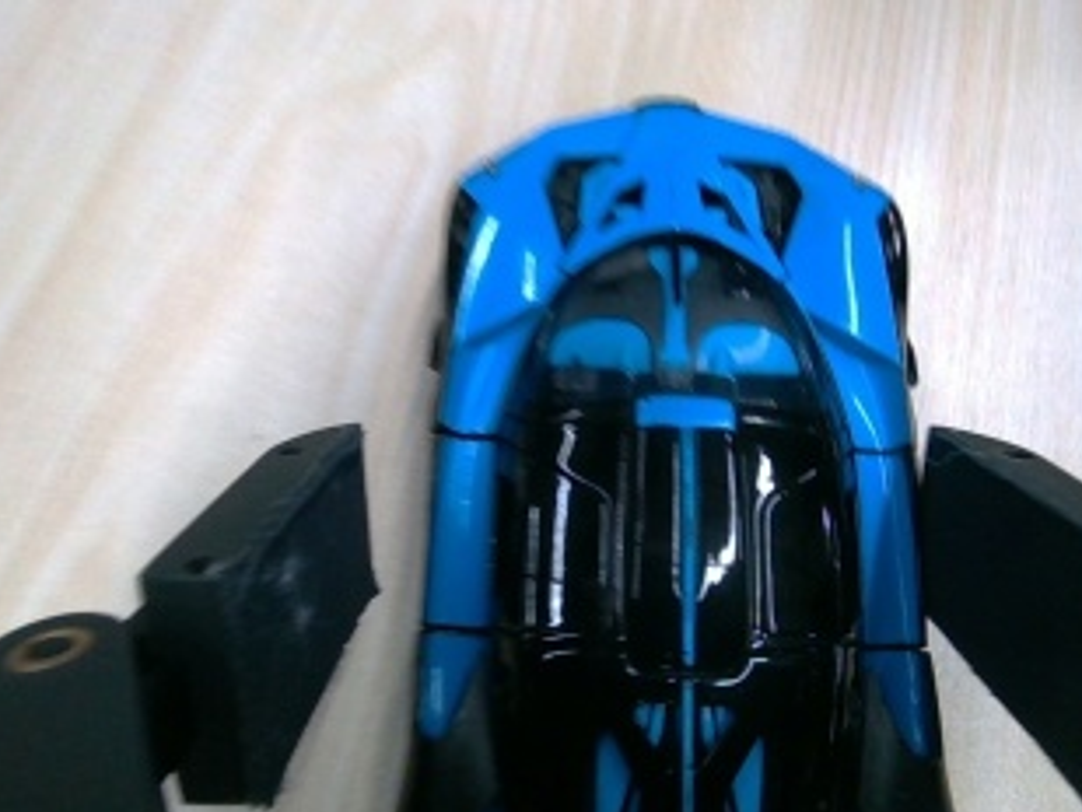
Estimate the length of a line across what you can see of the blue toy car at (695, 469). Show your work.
Actual size ~ 5.3 cm
Opposite edges: (439, 469), (912, 469)
Size in the image = 912 - 439 = 473 px
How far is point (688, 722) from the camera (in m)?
0.069
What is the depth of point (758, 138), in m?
0.103
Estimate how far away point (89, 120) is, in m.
0.146
